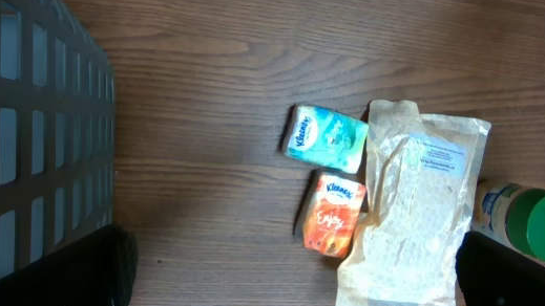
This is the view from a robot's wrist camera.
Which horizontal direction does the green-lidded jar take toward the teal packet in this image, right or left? left
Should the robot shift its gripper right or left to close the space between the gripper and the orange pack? right
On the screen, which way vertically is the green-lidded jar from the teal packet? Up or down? down
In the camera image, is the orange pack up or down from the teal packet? down
